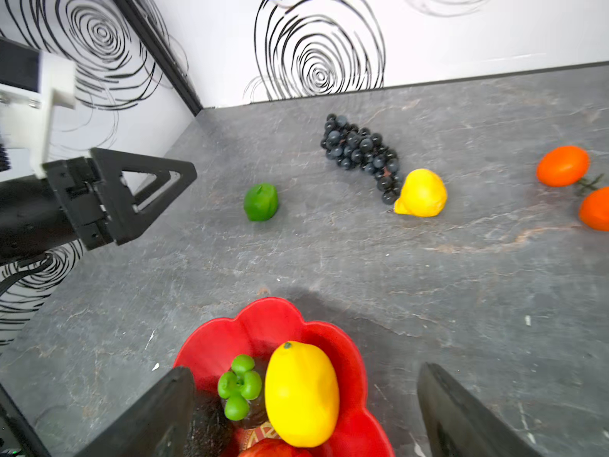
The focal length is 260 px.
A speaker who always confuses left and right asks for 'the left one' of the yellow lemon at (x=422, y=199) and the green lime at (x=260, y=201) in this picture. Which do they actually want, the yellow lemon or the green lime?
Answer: the yellow lemon
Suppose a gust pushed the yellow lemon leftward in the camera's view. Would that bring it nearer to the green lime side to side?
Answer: yes
